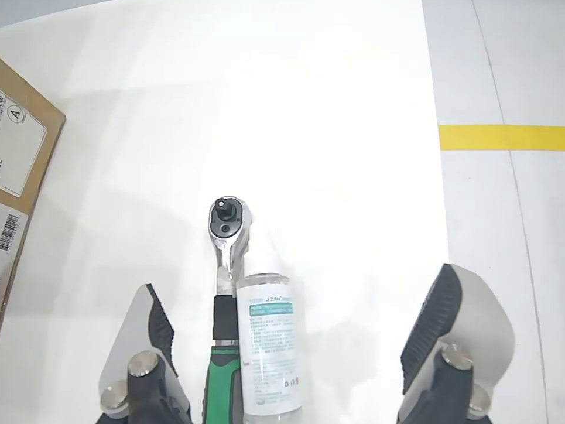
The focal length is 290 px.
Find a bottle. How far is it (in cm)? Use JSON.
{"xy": [269, 346], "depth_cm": 18.6}
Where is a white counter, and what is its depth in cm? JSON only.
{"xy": [322, 93], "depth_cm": 26.8}
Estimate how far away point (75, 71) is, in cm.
29.9
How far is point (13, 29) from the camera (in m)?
0.327
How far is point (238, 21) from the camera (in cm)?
29.6
